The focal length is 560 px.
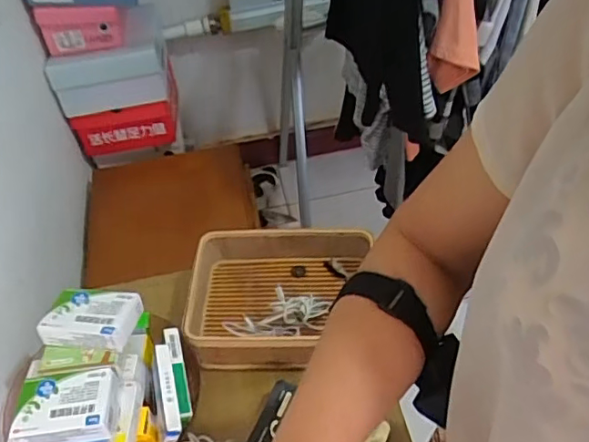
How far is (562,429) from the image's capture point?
0.25m

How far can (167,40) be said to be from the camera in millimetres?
1458

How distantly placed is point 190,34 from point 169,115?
30.9cm

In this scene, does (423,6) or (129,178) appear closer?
(423,6)

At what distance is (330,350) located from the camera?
365mm

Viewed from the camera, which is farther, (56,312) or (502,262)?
(56,312)

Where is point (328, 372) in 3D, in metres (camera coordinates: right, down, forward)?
(0.021, 0.096, 0.349)

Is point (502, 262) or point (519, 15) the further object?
point (519, 15)

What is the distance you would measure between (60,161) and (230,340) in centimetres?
70.6

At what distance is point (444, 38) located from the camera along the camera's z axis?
767 millimetres

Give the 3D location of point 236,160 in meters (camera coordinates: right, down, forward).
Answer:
(-0.144, -0.149, 1.379)

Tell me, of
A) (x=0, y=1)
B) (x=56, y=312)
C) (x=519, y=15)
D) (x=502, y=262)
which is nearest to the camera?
(x=502, y=262)

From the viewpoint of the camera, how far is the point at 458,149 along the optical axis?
0.39 meters

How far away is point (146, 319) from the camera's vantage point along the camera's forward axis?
75.4 centimetres

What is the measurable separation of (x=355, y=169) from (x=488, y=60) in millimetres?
988

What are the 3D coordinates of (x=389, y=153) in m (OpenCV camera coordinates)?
(0.187, -0.133, 1.094)

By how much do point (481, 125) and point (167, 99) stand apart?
1117mm

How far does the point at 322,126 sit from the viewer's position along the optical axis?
6.200ft

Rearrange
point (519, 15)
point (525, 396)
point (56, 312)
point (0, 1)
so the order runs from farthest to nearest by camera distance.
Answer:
point (0, 1) → point (519, 15) → point (56, 312) → point (525, 396)

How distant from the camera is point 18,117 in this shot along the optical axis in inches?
44.81

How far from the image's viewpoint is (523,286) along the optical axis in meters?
0.27

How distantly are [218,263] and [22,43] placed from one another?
2.039 ft
